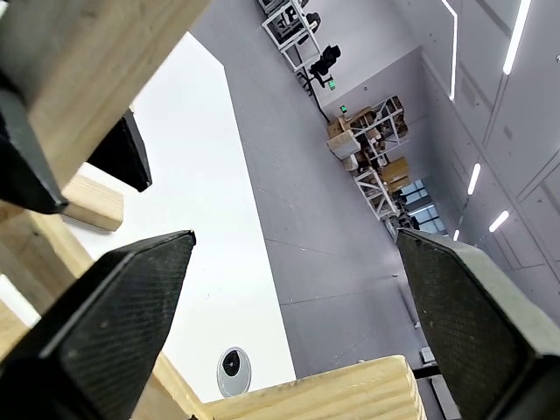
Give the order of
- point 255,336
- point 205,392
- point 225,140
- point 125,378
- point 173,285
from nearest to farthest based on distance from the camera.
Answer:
point 125,378 → point 173,285 → point 205,392 → point 255,336 → point 225,140

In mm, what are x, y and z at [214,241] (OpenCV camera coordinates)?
(-111, 26, 393)

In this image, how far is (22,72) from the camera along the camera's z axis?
0.061 metres

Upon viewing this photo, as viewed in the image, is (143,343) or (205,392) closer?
(143,343)

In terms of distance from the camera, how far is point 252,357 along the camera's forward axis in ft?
1.181

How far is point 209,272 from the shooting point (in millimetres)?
358

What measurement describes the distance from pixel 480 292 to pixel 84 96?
0.376ft

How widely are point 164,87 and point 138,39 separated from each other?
1.456 feet

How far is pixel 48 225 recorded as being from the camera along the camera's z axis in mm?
87

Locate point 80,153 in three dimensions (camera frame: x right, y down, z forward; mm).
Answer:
(-71, -23, 90)

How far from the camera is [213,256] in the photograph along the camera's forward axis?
1.232 ft

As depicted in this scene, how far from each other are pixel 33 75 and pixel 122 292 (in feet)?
0.185

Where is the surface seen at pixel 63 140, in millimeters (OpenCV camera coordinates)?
(-71, -26, 83)

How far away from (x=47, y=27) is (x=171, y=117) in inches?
16.37

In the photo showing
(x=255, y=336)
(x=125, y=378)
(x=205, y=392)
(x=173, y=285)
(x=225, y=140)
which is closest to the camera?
(x=125, y=378)

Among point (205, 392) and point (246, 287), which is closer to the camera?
point (205, 392)

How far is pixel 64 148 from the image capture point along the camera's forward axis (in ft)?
0.278

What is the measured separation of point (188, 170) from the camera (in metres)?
0.410

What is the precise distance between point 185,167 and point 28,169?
36.3 centimetres

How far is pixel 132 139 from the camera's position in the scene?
0.388 ft

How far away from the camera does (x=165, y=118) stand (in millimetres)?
414

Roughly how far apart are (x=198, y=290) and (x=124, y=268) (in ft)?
0.940
